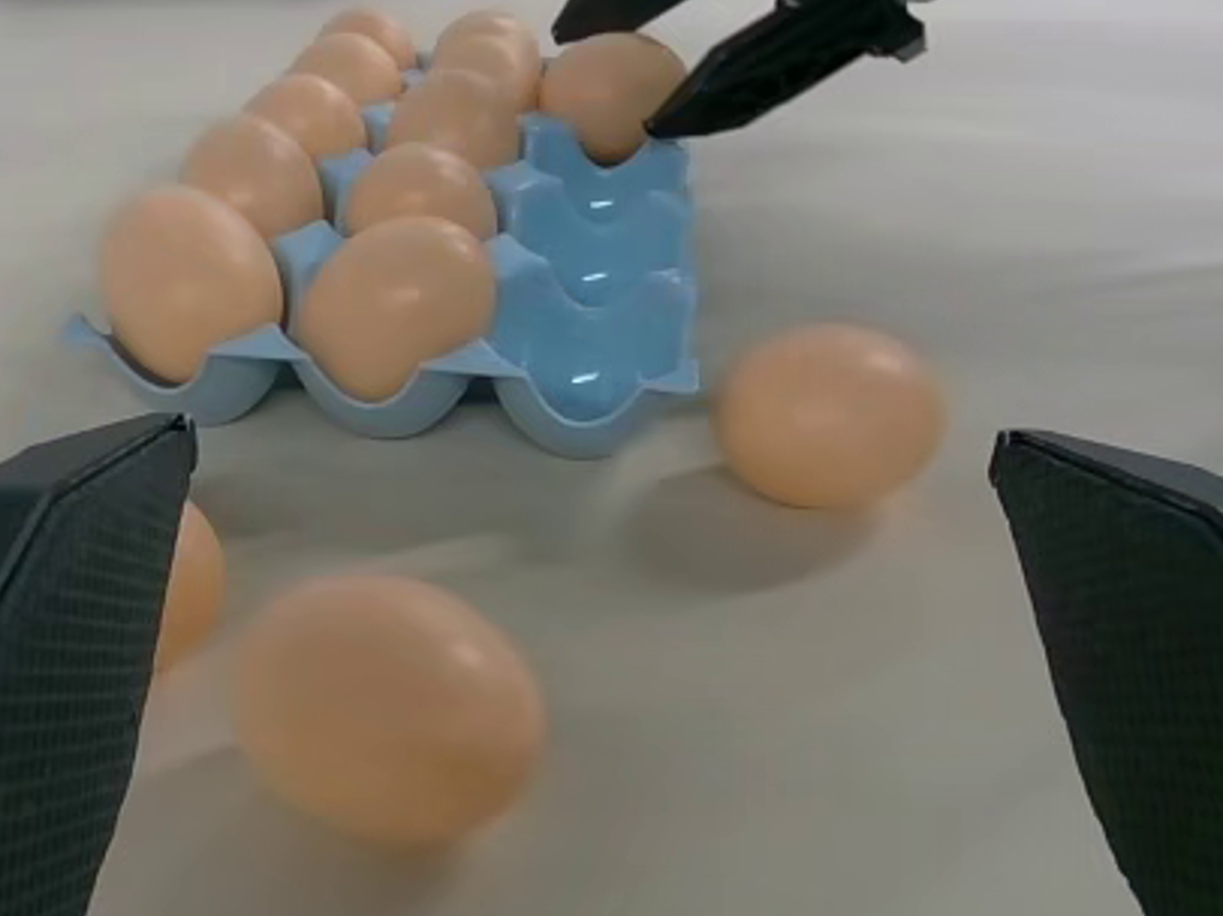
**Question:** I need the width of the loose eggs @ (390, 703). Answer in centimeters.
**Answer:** 4.6 centimeters

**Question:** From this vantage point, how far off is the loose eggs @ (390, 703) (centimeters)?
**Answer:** 16.4 centimeters

